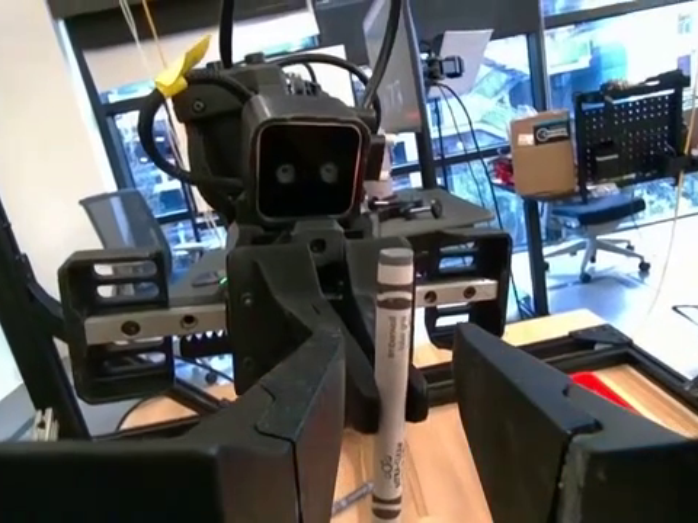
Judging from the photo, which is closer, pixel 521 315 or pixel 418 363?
pixel 418 363

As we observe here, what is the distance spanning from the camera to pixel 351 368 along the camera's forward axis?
13.1 cm

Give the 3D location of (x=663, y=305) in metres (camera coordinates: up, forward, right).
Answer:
(-0.241, 2.489, 1.707)

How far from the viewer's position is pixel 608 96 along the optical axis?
6.424 feet

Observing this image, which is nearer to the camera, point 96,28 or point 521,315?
point 521,315

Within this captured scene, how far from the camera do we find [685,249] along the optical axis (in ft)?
10.451

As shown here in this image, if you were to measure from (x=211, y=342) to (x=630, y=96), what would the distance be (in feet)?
7.518

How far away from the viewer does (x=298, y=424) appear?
0.061 m

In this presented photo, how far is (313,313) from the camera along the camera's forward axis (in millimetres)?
153

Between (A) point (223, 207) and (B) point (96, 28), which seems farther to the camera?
(B) point (96, 28)

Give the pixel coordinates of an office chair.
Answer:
[594,209]

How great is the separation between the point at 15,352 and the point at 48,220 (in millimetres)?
3033

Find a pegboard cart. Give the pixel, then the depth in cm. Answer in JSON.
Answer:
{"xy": [628, 132], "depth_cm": 200.3}

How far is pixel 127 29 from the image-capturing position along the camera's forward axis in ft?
10.608

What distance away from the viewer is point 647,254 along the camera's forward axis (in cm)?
315.7

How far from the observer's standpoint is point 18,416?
2.803 m

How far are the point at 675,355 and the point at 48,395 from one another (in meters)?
2.364

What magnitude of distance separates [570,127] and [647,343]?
1.085 m

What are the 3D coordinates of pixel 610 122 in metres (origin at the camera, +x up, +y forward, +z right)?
(0.600, 1.992, 1.128)
